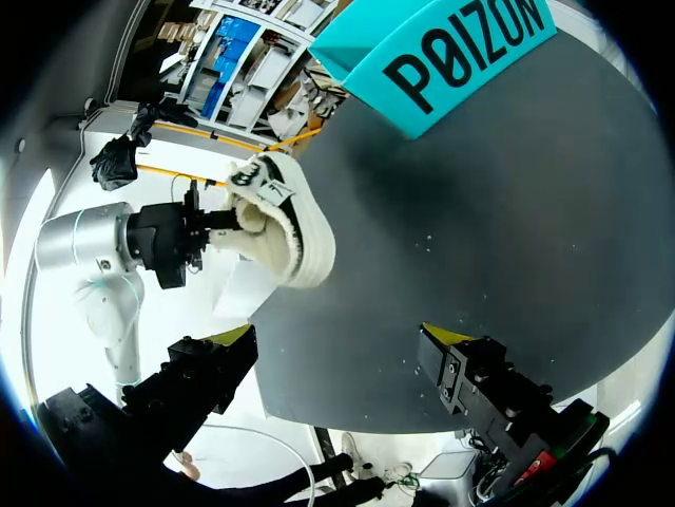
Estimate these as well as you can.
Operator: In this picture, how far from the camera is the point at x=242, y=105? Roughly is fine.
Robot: Roughly 1624 millimetres from the viewpoint.
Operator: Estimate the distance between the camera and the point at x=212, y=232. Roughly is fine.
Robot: 259 millimetres or so.
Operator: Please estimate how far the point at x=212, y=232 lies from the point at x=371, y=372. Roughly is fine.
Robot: About 309 millimetres, straight-line.
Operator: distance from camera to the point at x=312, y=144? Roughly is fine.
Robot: I'd say 546 millimetres.
